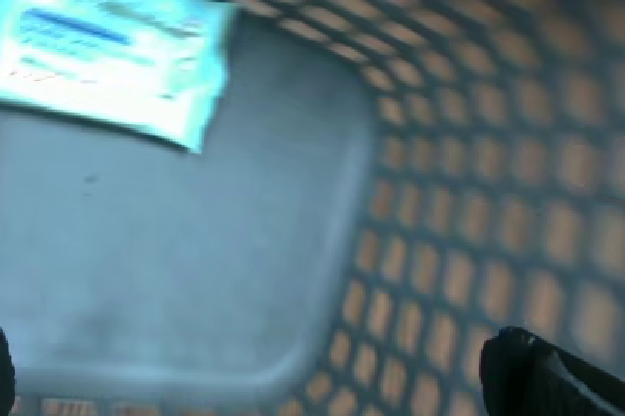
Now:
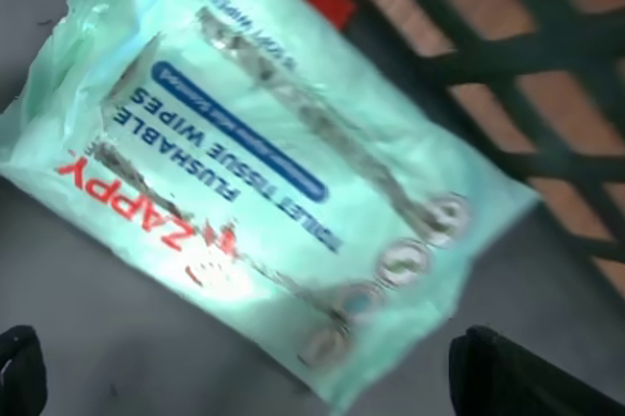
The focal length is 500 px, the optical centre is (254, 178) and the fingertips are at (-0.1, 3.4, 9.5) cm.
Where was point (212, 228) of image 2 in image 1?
[89, 77]
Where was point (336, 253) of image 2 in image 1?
[153, 66]
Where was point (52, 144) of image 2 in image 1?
out of view
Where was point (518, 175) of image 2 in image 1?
out of view
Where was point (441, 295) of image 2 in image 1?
[214, 69]
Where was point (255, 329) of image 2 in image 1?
[134, 119]
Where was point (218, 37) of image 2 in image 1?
out of view
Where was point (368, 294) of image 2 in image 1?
[178, 81]
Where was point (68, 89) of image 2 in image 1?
out of view
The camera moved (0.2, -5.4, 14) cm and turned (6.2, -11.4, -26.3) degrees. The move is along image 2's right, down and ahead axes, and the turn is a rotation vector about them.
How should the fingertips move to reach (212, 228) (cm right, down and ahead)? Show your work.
Match in image 1: (89, 77)
Lens distortion: small
With the camera's turn undone = (89, 77) rotated by (-6.2, 11.4, 26.3) degrees = (239, 96)
Shift in y = 96 - 228 = -132 px
Pixels from centre = 96 - 178 = -82 px
Depth = (focal length * move down - pixels from centre * move ahead) / shift = (500 * (-5.4) - (-82) * 14) / (-132) = (-2700 - (-1148)) / (-132) = -1552 / (-132) = 11.8 cm
Right of the camera = (x - centre x) * depth / focal length = (212 - 254) * 11.8 / 500 = -1.0 cm
Down from the camera = (y - centre y) * depth / focal length = (228 - 178) * 11.8 / 500 = 1.2 cm
Offset = (right, down, depth) - fingertips = (-1.0, 1.2, 11.8) - (-0.1, 3.4, 9.5) = (-0.9, -2.2, 2.3) cm
Would closing now pinch that exact spot? no
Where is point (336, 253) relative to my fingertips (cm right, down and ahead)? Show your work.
Match in image 1: (153, 66)
Lens distortion: small
With the camera's turn undone = (153, 66) rotated by (-6.2, 11.4, 26.3) degrees = (297, 111)
Shift in y = 111 - 253 = -142 px
Pixels from centre = 111 - 178 = -67 px
Depth = (focal length * move down - pixels from centre * move ahead) / shift = (500 * (-5.4) - (-67) * 14) / (-142) = (-2700 - (-938)) / (-142) = -1762 / (-142) = 12.4 cm
Right of the camera = (x - centre x) * depth / focal length = (336 - 254) * 12.4 / 500 = 2.0 cm
Down from the camera = (y - centre y) * depth / focal length = (253 - 178) * 12.4 / 500 = 1.9 cm
Offset = (right, down, depth) - fingertips = (2.0, 1.9, 12.4) - (-0.1, 3.4, 9.5) = (2.1, -1.5, 2.9) cm
Would closing now pinch that exact spot? no
